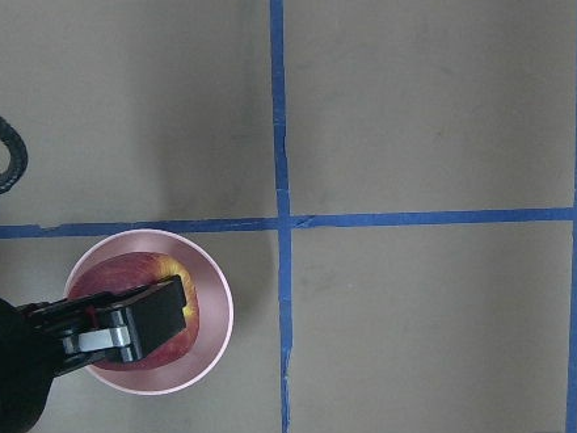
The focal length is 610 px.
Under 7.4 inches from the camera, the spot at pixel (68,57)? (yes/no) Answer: No
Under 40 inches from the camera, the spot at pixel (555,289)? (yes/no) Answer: Yes
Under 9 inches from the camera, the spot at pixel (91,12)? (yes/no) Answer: No
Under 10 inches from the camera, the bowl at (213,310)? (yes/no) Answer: No
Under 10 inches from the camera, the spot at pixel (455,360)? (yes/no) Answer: No
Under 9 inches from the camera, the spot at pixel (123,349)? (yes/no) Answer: No
